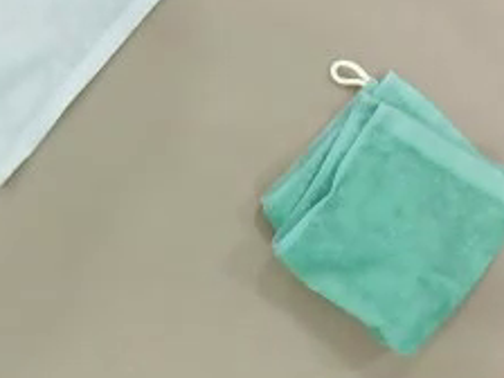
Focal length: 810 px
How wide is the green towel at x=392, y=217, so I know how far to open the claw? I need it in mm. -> 175
